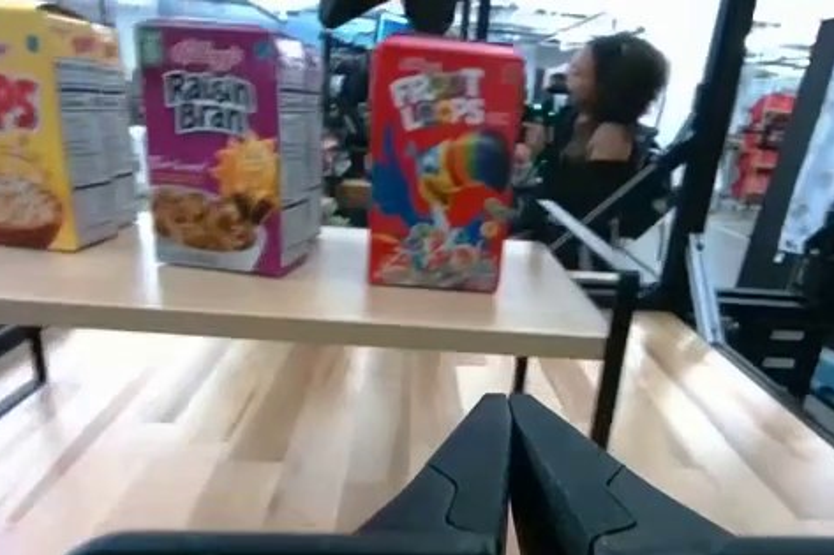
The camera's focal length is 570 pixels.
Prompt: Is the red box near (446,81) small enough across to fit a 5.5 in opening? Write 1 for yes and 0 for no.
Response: 1

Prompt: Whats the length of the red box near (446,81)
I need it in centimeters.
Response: ~12.3 cm.

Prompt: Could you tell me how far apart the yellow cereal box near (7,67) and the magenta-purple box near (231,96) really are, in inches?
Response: ~4.9 in.

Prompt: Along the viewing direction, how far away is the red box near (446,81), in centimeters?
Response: ~28.0 cm.

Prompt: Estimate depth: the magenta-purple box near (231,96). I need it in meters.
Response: ~0.269 m.

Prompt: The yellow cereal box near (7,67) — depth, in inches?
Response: ~11.3 in.

